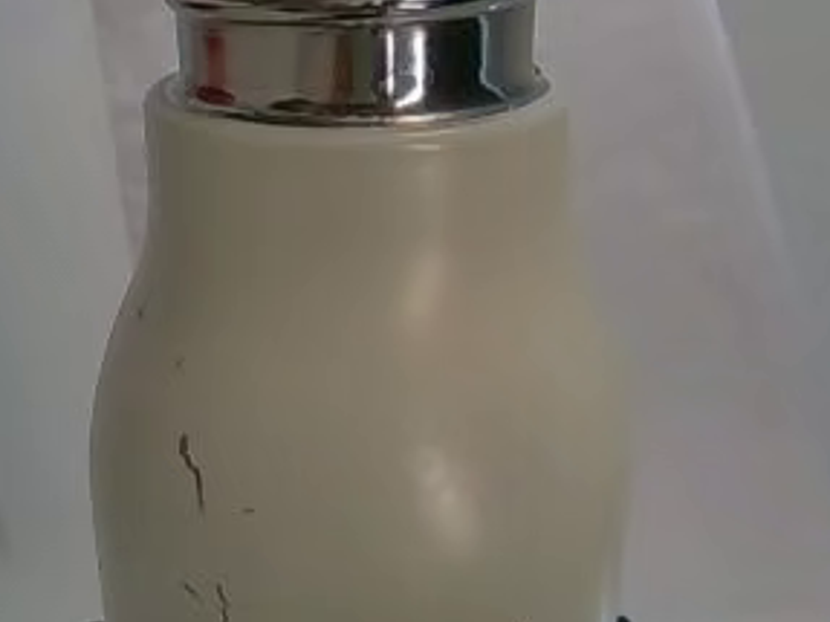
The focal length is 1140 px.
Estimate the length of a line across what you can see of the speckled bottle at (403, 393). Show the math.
True size ≈ 6.2 cm
Edge pixels: (98, 409), (615, 383)
Apparent size = √((615 − 98)² + (409 − 383)²) = 518 px
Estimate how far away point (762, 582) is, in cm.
51.8
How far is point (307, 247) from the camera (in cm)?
11.7
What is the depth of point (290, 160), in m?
0.12
